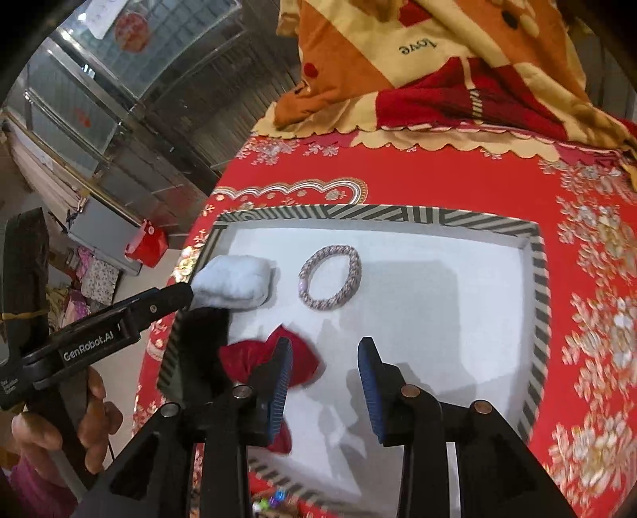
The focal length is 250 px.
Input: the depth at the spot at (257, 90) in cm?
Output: It's about 53.8 cm away.
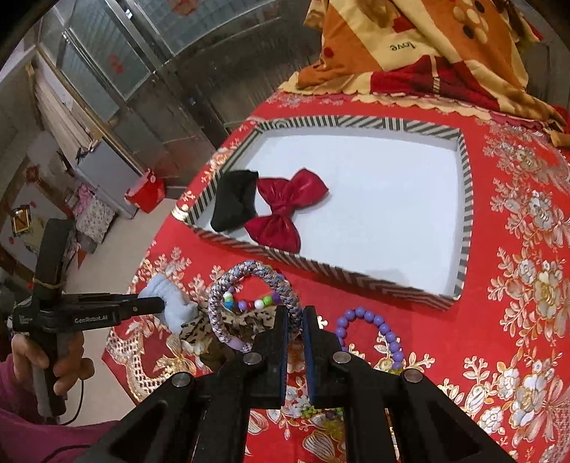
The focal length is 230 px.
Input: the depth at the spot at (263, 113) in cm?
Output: It's about 47.7 cm away.
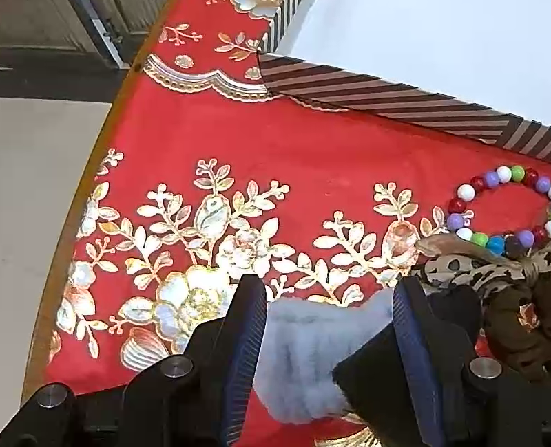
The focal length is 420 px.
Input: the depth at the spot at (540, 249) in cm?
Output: It's about 18.7 cm away.
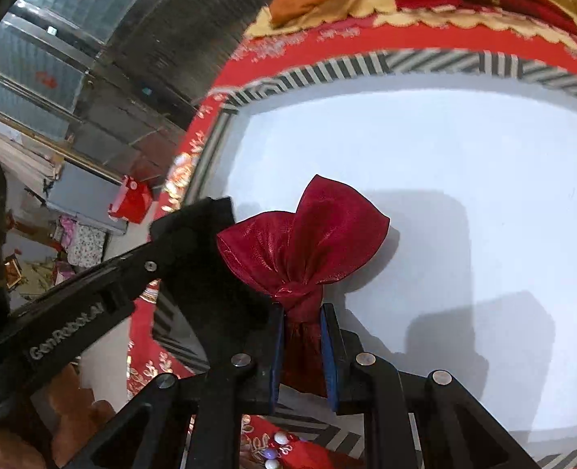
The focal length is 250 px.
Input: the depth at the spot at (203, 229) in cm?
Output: It's about 15.3 cm away.
